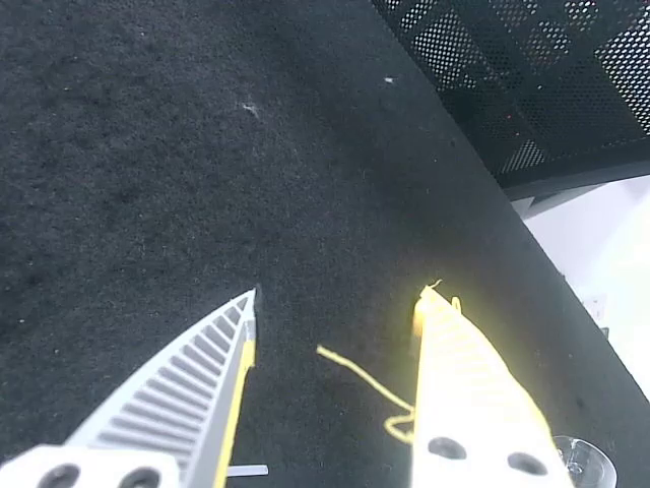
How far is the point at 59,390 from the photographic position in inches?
6.03

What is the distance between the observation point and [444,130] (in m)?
0.39

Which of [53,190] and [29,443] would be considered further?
[53,190]

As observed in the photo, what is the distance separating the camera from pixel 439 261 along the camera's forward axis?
30.8 cm

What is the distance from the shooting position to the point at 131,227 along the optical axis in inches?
7.52

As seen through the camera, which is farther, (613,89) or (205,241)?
(613,89)

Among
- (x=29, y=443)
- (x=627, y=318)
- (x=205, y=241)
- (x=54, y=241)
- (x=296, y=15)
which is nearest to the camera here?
(x=29, y=443)

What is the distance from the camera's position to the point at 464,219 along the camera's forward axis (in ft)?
1.15

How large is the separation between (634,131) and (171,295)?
1.259ft

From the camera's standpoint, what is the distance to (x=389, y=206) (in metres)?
0.30

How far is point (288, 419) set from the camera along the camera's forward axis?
19.8 centimetres

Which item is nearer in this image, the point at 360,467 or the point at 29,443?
the point at 29,443

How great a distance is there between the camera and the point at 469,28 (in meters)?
0.41

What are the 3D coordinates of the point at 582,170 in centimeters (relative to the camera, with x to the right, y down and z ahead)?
(23.1, -5.8, 39.9)

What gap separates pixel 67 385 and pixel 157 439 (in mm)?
100

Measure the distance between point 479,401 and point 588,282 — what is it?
1696 mm

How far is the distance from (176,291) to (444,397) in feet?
0.42

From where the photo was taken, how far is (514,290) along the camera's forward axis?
35.2 centimetres

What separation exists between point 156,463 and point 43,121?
0.555 ft

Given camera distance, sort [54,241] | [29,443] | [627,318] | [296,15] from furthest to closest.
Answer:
1. [627,318]
2. [296,15]
3. [54,241]
4. [29,443]

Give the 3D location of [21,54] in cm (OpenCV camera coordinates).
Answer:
(-12.2, -7.7, 19.3)

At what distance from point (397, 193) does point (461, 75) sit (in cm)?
19.9

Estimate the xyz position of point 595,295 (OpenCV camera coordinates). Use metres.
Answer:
(0.901, 0.185, 1.481)
